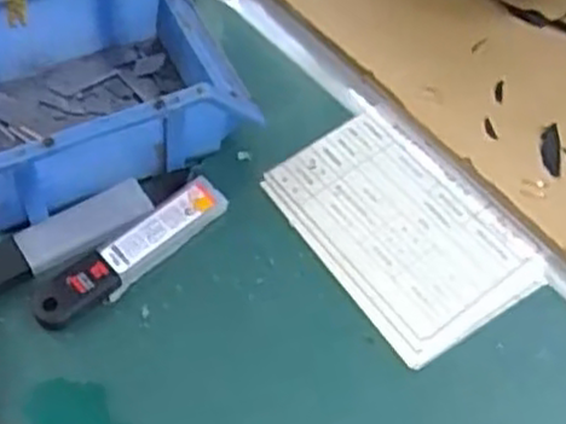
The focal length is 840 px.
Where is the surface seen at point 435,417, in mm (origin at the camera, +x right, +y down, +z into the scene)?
(83, 113, 460)

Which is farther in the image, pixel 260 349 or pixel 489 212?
pixel 489 212

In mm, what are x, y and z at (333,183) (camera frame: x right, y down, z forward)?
(31, -18, 527)

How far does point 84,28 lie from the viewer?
52.2cm

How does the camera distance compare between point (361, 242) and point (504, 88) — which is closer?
point (361, 242)

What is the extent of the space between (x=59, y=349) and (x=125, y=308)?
0.141 feet

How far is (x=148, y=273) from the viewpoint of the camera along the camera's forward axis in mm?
479

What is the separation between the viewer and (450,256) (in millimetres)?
507

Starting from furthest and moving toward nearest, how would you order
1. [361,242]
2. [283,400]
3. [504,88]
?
[504,88], [361,242], [283,400]

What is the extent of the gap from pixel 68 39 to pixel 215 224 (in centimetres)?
15.2

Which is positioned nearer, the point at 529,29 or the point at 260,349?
the point at 260,349

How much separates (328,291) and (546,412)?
0.443ft

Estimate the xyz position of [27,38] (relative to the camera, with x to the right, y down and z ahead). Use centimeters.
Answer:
(-15.8, -10.8, 51.4)

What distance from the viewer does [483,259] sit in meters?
0.51

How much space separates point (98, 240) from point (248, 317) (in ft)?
0.32

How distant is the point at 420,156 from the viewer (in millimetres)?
540

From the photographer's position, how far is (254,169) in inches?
20.72

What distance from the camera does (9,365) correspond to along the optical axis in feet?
1.44

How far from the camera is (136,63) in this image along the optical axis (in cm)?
54.4

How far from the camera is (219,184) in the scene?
1.693ft

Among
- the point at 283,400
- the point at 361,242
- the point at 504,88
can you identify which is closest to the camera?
the point at 283,400

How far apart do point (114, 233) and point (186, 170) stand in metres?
0.06

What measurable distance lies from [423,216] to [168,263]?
15.8cm
